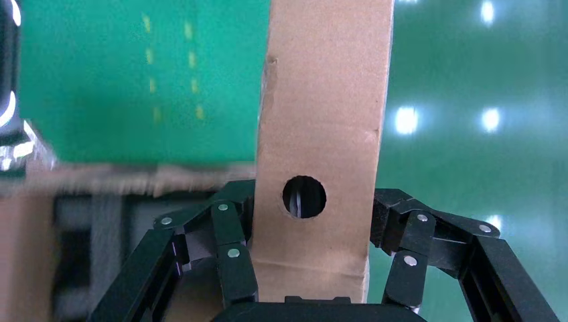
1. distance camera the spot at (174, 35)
The spot at (174, 35) sits about 21.6 inches away.
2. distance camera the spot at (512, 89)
The spot at (512, 89) sits about 28.7 inches away.
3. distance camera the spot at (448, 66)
The spot at (448, 66) sits about 26.9 inches away.
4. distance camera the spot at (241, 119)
The spot at (241, 119) sits about 23.2 inches away.
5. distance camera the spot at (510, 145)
The spot at (510, 145) sits about 29.1 inches away.
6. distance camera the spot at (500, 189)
The spot at (500, 189) sits about 29.1 inches away.
